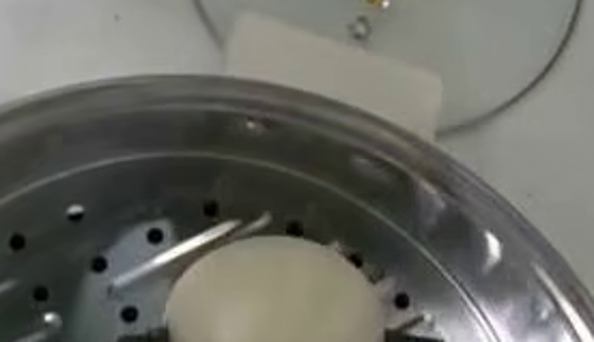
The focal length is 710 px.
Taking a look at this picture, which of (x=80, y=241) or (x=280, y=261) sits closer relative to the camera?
(x=280, y=261)

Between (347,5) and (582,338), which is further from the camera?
(347,5)

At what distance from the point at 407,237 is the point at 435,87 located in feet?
0.215

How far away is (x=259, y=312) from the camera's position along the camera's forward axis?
21.8 cm

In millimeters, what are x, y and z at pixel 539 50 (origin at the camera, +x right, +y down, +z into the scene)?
(163, -82, 493)

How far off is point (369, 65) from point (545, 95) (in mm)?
273

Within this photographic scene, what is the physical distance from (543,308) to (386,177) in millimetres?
67

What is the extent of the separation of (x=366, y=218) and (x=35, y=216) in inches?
5.25

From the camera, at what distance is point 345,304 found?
22.8 centimetres

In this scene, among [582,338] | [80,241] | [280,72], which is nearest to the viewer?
[582,338]

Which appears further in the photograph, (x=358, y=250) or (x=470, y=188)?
(x=358, y=250)

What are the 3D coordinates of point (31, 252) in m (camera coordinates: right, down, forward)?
(-0.105, 0.032, 0.270)

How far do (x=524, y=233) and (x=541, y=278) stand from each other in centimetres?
1.5

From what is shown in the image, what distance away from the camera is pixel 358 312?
0.227 m

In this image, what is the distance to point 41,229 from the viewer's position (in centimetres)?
27.2

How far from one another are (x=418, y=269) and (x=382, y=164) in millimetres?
66

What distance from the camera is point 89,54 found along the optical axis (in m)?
0.445

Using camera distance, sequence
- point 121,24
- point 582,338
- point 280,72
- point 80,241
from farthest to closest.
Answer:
point 121,24, point 80,241, point 280,72, point 582,338

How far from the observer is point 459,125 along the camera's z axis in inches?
18.50

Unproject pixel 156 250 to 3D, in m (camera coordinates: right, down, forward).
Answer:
(-0.057, 0.032, 0.279)

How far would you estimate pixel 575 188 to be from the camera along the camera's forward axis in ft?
1.554

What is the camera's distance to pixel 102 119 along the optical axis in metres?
0.218

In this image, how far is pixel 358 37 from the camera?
471 millimetres
